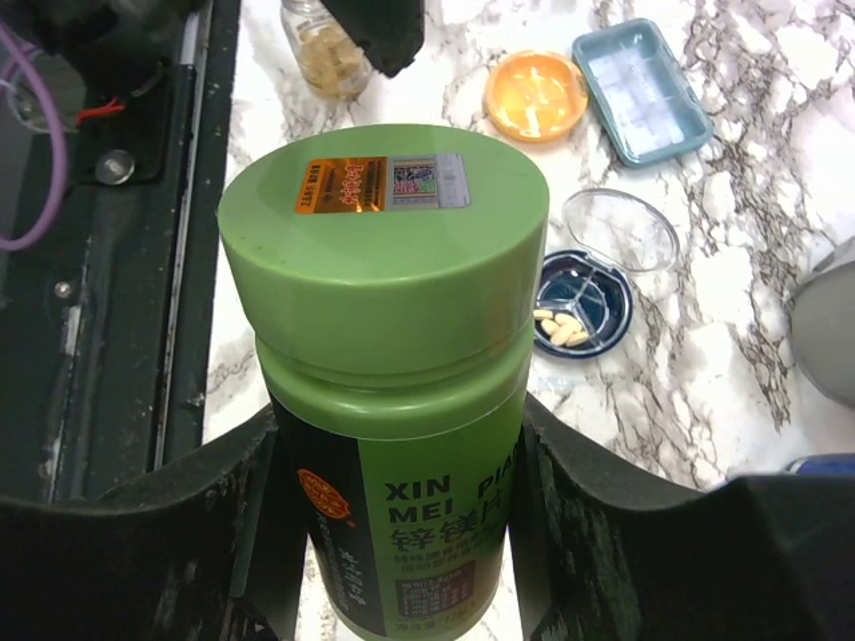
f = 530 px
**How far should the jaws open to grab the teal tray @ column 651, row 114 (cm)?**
The teal tray @ column 651, row 114 is approximately 6.9 cm in width.

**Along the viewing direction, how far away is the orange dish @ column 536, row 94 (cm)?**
Along the camera's viewing axis, the orange dish @ column 536, row 94 is 39.1 cm out.

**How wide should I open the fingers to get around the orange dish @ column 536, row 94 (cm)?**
The true width of the orange dish @ column 536, row 94 is 7.4 cm.

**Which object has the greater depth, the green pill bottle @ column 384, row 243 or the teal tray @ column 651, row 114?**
Of the green pill bottle @ column 384, row 243 and the teal tray @ column 651, row 114, the one sitting further away is the teal tray.

